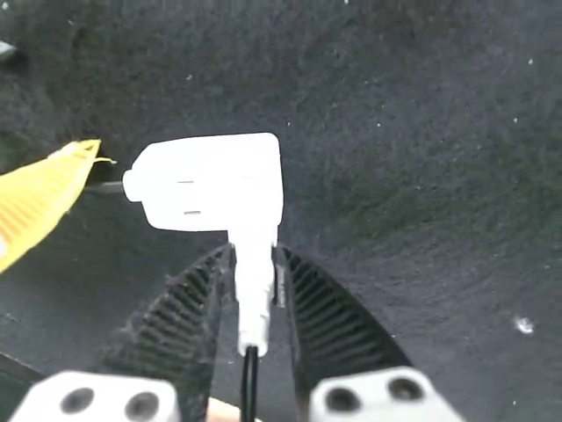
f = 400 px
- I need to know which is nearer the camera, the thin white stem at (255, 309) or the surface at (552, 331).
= thin white stem at (255, 309)
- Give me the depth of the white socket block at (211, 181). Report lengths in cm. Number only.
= 13.2
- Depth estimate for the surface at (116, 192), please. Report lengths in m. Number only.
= 0.157
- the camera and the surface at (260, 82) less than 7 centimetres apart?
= nope
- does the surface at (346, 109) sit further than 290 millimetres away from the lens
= nope
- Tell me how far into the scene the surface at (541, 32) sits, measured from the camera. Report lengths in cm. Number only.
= 11.8
